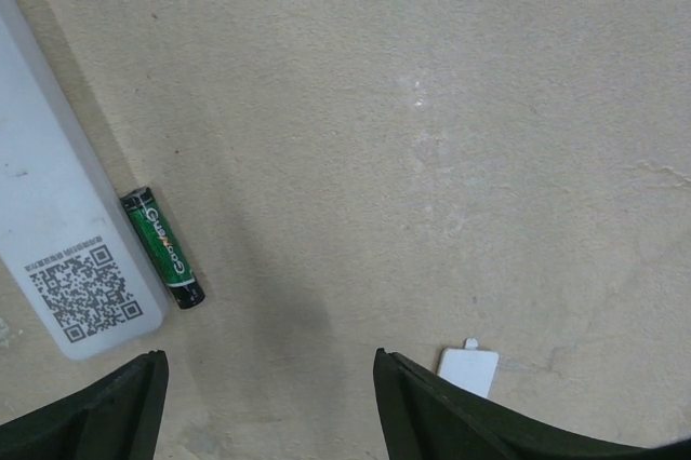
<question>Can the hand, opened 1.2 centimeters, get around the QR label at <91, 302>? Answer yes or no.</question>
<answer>No.</answer>
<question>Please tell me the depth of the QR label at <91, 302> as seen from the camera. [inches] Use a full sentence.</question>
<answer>Relative to the camera, the QR label at <91, 302> sits at a depth of 5.7 inches.</answer>
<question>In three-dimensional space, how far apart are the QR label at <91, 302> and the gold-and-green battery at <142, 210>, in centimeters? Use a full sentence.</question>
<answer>A straight line from the QR label at <91, 302> to the gold-and-green battery at <142, 210> would be 3.3 centimeters long.</answer>
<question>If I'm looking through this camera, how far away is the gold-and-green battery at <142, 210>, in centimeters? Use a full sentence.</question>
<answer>The range from the camera to the gold-and-green battery at <142, 210> is 14.8 centimeters.</answer>
